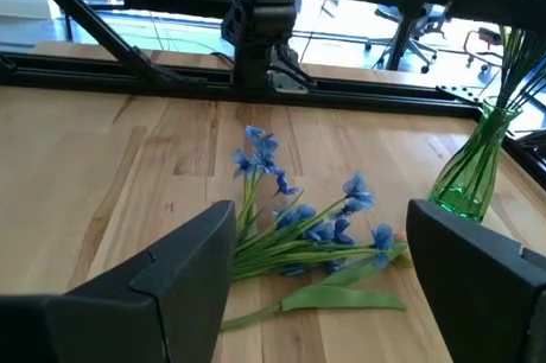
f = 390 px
Which way, left or right in the image, would the green vase be shoved if the green leaf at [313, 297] were pushed straight into it? Return JSON.
Answer:
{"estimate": "right"}
If the green vase is handed over to where the green leaf sits, which way does it travel in the image, left or right? Return JSON.
Answer:
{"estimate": "left"}
